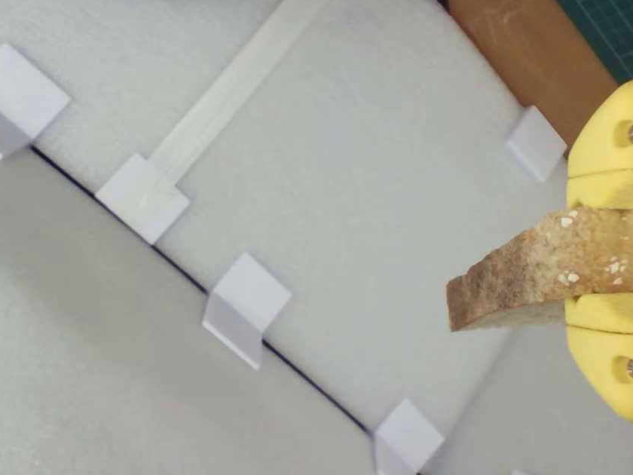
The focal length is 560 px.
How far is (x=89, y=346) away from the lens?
16.31 inches

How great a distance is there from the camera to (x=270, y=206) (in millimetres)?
614

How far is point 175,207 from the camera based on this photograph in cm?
56.8

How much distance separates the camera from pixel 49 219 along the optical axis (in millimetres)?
458

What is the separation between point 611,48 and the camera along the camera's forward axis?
24.94 inches

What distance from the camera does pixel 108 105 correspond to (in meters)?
0.543

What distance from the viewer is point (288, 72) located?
2.062 ft

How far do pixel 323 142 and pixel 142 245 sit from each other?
24.1cm

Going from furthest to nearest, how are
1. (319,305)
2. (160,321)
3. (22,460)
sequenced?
(319,305), (160,321), (22,460)

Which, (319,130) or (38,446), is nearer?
(38,446)

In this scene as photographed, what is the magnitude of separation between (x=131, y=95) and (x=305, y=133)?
19.3 cm

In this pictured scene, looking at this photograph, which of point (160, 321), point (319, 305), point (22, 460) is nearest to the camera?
point (22, 460)

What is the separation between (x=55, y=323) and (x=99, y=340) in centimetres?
3.6

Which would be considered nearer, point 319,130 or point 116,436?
point 116,436

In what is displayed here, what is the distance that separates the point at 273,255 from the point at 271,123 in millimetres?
146

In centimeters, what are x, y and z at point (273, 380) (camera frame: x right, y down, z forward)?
(-4.2, 14.3, 55.4)

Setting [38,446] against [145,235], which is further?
[145,235]

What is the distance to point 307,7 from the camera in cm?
63.6

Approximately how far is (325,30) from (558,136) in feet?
1.154

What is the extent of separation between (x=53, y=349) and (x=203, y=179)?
0.816 ft

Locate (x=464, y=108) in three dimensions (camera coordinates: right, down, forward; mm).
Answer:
(185, -162, 733)

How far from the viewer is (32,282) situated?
40.9cm

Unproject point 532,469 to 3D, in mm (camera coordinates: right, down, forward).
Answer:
(229, 247, 615)
